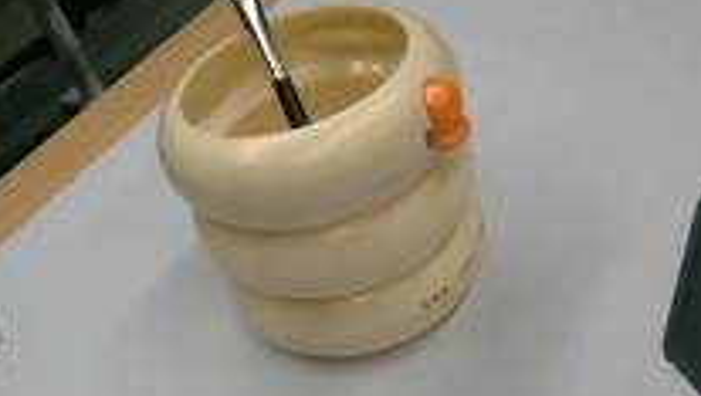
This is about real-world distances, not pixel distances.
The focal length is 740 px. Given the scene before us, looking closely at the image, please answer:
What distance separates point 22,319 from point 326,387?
0.540 feet

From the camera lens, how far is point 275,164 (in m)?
0.215

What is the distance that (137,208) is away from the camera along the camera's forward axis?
1.261ft

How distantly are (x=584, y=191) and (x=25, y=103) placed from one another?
2.001m

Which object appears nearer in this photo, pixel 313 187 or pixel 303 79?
pixel 313 187

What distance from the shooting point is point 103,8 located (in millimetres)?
2394

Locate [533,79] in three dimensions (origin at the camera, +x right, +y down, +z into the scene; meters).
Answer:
(0.091, -0.059, 0.386)

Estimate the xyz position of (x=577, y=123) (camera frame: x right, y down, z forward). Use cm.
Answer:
(10.3, -3.3, 35.1)

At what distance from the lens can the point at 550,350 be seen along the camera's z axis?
258mm

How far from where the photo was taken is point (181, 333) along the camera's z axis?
1.001 feet

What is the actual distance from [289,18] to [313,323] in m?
0.114

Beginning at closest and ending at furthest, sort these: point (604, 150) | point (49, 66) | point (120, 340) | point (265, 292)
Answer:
point (265, 292)
point (120, 340)
point (604, 150)
point (49, 66)

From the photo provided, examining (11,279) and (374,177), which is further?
(11,279)

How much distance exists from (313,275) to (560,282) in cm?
9.9

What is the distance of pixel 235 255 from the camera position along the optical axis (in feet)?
0.802

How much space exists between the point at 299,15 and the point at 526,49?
0.566ft

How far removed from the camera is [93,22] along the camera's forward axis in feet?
7.784

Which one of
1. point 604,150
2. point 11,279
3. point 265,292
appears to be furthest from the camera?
point 11,279

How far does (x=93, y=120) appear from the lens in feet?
1.688

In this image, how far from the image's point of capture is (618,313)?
0.865 ft

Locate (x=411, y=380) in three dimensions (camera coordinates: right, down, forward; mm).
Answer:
(21, 65, 260)

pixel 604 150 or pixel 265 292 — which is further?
pixel 604 150

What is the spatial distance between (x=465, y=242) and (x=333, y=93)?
0.264ft
